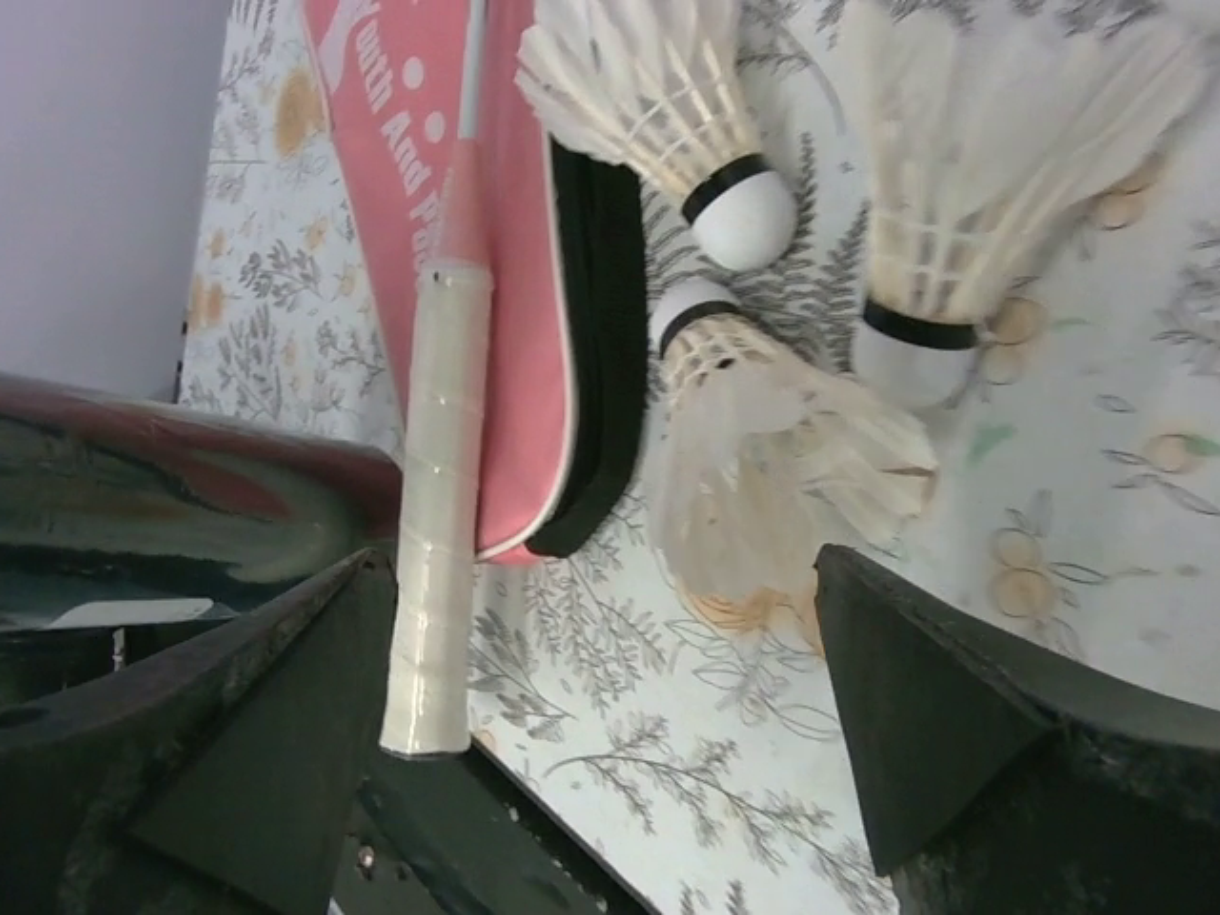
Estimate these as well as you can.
Query: Could you tell me whether the white racket handle at (424, 725) would fit into a gap 4 centimeters wide?
Result: yes
Query: How long is the white racket handle at (424, 725) from one end to the other in cm?
Result: around 16.1 centimeters
Query: i need the depth for the white racket handle at (424, 725)
(in cm)
Result: around 26.9 centimeters
Query: From where this photo was taken, how far away is the white shuttlecock at (626, 77) in cm?
Result: around 20.6 centimeters
